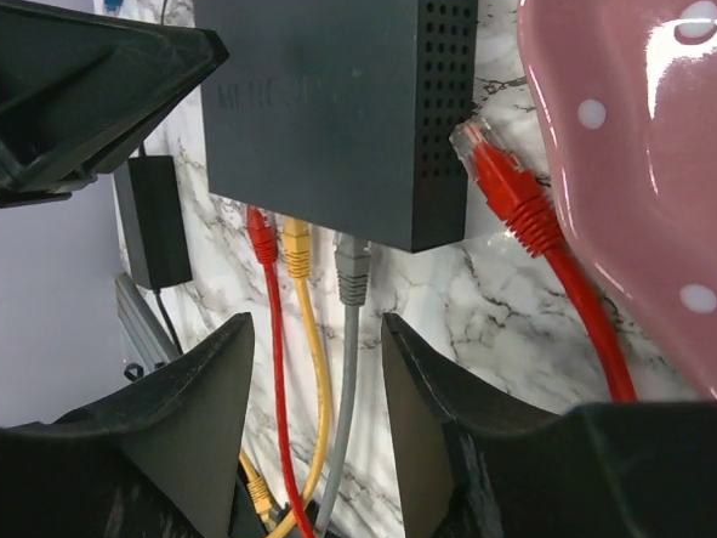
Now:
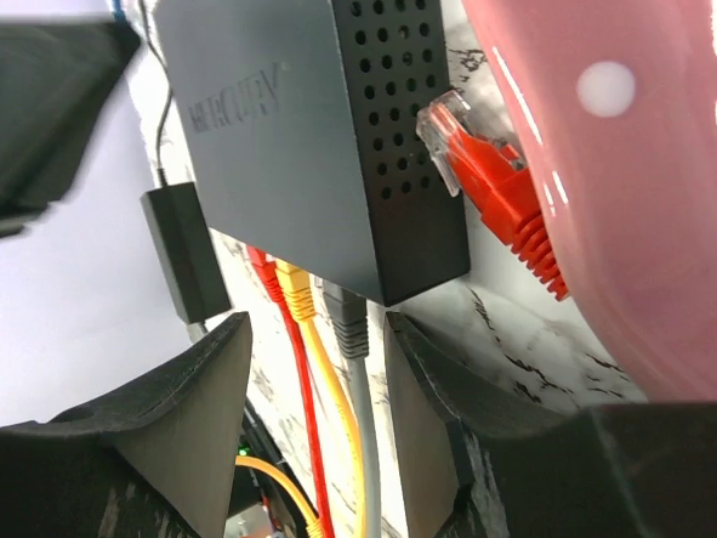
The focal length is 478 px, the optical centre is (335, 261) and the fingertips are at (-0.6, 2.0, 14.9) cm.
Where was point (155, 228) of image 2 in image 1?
[129, 194]
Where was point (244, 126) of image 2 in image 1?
[288, 111]
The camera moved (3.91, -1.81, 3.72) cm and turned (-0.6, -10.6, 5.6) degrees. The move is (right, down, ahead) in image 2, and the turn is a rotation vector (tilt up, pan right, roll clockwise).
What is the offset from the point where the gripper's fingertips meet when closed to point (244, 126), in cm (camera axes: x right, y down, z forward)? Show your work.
Same point in image 1: (288, 111)
Lens distortion: small
With the camera's turn undone = (288, 111) rotated by (0.6, 10.6, -5.6) degrees = (362, 107)
Shift in x = 362 - 244 = 118 px
Pixels from centre = 362 - 335 = 27 px
Depth = (focal length × move right - pixels from centre × move ahead) / shift = (478 × 3.91 - 27 × 3.72) / 118 = (1868.98 - 100.44) / 118 = 1768.54 / 118 = 15.0 cm
Right of the camera = (x - centre x) × depth / focal length = (244 - 335) × 15.0 / 478 = -2.9 cm
Down from the camera = (y - centre y) × depth / focal length = (126 - 261) × 15.0 / 478 = -4.2 cm
Offset = (right, down, depth) - fingertips = (-2.9, -4.2, 15.0) - (-0.6, 2.0, 14.9) = (-2.3, -6.2, 0.1) cm
Between the fingers? no
